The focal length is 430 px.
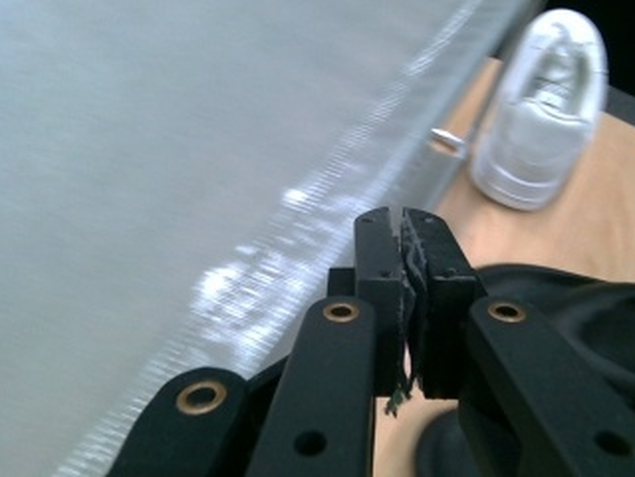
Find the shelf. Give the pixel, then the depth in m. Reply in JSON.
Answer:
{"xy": [129, 148], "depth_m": 0.172}

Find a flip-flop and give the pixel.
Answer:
(608,318)

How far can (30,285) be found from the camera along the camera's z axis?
0.474 ft

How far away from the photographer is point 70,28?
0.203 meters

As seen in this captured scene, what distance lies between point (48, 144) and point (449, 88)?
161 millimetres

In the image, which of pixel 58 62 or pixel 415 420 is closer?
pixel 58 62

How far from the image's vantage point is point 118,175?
166 millimetres

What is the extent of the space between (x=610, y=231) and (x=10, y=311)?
0.442m

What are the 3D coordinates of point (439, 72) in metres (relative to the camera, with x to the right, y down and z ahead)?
(0.055, -0.074, 0.188)

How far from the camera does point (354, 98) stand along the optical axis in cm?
18.5

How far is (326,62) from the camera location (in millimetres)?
197

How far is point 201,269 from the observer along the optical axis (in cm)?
14.6

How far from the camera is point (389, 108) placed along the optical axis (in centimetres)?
18.1

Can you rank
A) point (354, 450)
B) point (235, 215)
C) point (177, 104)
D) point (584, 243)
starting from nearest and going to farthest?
1. point (354, 450)
2. point (235, 215)
3. point (177, 104)
4. point (584, 243)

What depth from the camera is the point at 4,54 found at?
19.3cm

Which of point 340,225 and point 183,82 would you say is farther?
point 183,82

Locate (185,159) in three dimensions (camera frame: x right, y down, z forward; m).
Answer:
(-0.050, -0.030, 0.169)
